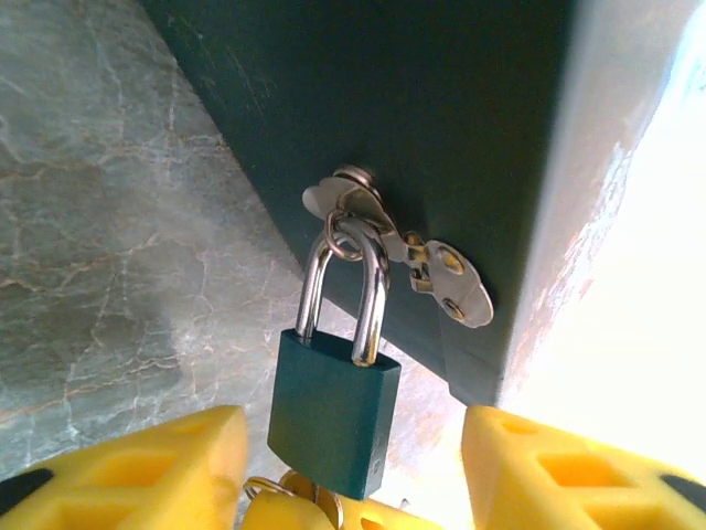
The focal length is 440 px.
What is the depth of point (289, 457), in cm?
8.7
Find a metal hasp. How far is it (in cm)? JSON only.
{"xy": [356, 198], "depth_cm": 7.7}
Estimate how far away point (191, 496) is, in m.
0.064
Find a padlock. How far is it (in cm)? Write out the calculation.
Pixel: (334, 396)
Edge pixels: (280, 345), (400, 365)
Size in pixels = sqrt((400 - 280)**2 + (365 - 345)**2) = 122 px
Real size ~ 2.4 cm
Distance from the camera = focal length * real size / size in pixels = 440 * 2.4 / 122 = 8.7 cm
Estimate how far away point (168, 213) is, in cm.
9.8
